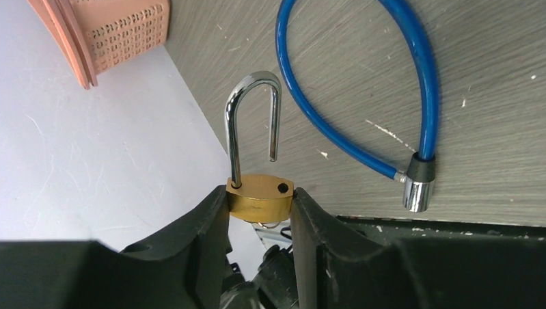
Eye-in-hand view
Report the depth value at pixel [397, 119]. Reply in plain English.
Answer: Its depth is about 288mm.
Pixel [23, 129] and pixel [160, 223]: distance? Reply in plain English.
Answer: Roughly 333mm in a straight line.
So how far is pixel [358, 115] from pixel [512, 82]? Reply in plain English.
Answer: Close to 137mm.
What's the camera depth reading for pixel [160, 223]? Reply in plain English.
Answer: Around 666mm.
